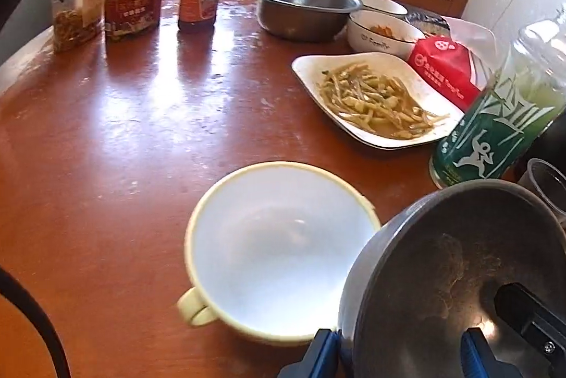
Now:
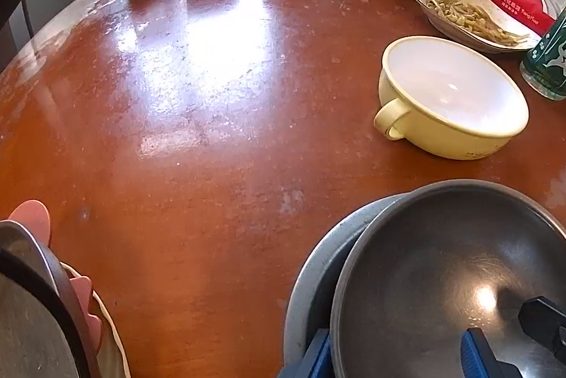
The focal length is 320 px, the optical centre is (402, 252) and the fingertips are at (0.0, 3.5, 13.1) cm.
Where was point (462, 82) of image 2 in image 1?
[311, 216]
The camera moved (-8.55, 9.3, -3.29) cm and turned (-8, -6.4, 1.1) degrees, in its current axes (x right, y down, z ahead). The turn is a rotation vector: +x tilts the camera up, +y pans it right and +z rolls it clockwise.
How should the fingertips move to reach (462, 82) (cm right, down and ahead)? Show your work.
Match in image 1: (311, 216)
Lens distortion: too large to triangulate
Depth ~ 24.0 cm
Right of the camera ~ 5.0 cm
Down from the camera ~ -14.4 cm
From the fingertips = (right, down, depth) - fingertips = (5.0, -14.4, 24.0) - (0.0, 3.5, 13.1) = (5.0, -17.9, 10.9) cm
Would the fingertips close on that exact spot? no
